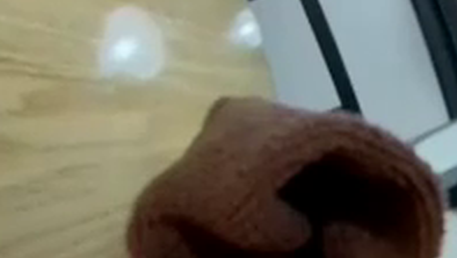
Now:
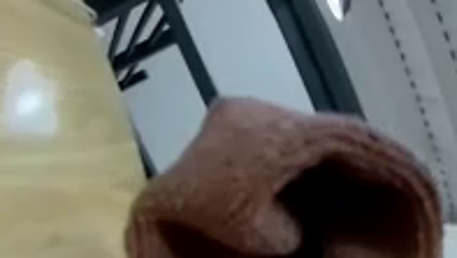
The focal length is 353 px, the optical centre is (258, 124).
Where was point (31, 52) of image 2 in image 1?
out of view
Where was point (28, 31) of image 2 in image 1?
out of view
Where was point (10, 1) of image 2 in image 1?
out of view
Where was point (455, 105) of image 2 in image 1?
out of view
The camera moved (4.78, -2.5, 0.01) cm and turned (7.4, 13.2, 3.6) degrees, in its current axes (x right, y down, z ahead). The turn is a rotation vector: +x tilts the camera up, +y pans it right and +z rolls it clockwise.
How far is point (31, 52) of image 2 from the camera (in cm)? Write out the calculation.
In image 1: out of view, so can't triangulate
Depth by eye ≈ 21.9 cm
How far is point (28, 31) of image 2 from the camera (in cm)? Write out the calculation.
In image 1: out of view, so can't triangulate
Depth by eye ≈ 22.4 cm
